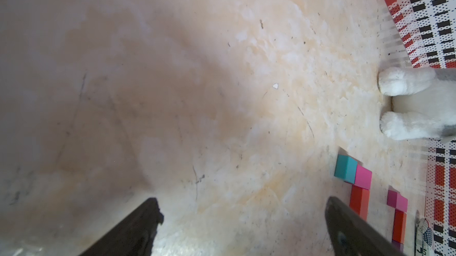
Q1. Left or right: which way must the jaws travel to line up with the small magenta block @ (363, 173)?
A1. right

Q2. Is 50 centimetres more than the distance from the fingertips to the teal block @ (346, 167)?
A2. yes

Q3. What's the distance from my viewpoint to the small magenta block @ (363, 173), in cm? Just the number.
A3. 26.3

Q4. how far is the red block @ (360, 194) in front of gripper along the direction its pointing
Use cm. Just the number.
A4. 11.7

Q5. how far left or right do the fingers have to go to be in line with the red block @ (360, 194)
Use cm. Just the number. Use signs: + is right.
A5. 18.1

